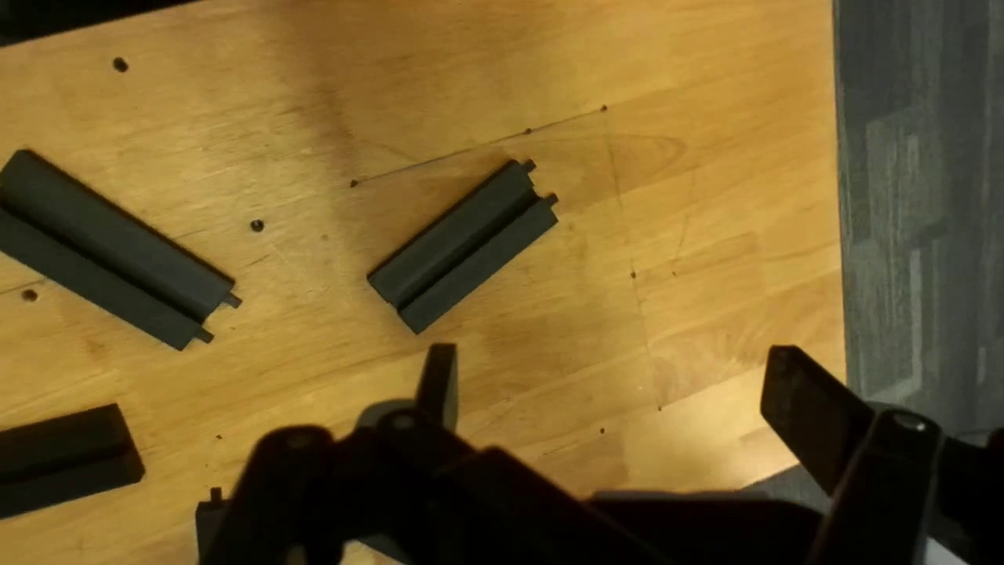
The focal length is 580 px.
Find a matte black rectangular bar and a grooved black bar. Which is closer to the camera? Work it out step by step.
Matte black rectangular bar: at (43, 195), depth ≈ 38.3 cm
Grooved black bar: at (67, 456), depth ≈ 43.8 cm
Depths: 38.3 < 43.8
Closer: matte black rectangular bar
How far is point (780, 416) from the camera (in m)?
0.152
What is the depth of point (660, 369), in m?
0.568
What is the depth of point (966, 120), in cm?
188.7
